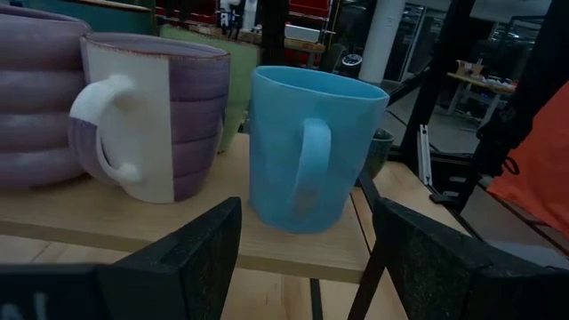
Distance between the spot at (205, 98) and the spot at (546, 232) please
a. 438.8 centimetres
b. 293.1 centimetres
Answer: b
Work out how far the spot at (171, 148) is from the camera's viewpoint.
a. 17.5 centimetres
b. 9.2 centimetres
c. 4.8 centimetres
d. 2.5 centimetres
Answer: a
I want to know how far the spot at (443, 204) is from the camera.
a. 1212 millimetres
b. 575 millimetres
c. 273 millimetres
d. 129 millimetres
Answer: b
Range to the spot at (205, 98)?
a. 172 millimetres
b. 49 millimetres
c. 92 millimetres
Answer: a
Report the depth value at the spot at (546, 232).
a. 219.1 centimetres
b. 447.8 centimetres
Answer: a
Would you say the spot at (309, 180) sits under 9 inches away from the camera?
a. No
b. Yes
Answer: b
